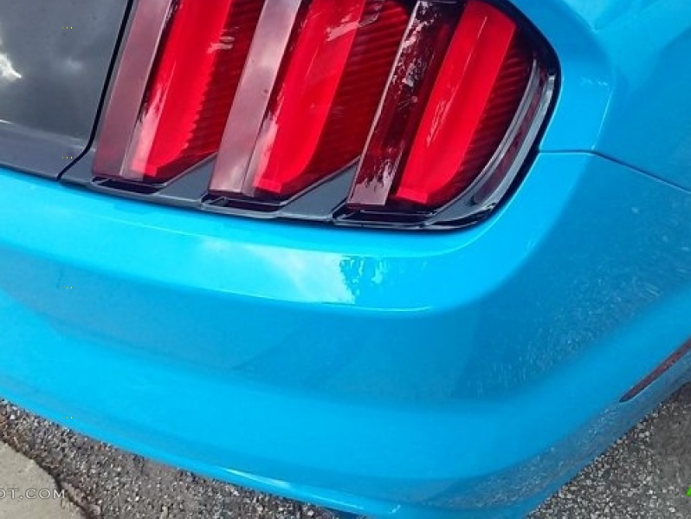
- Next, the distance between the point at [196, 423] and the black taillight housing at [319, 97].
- approximately 330 millimetres
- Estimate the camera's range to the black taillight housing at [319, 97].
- approximately 1115 millimetres
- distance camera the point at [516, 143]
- approximately 1114 millimetres
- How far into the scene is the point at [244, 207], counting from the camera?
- approximately 1151 millimetres
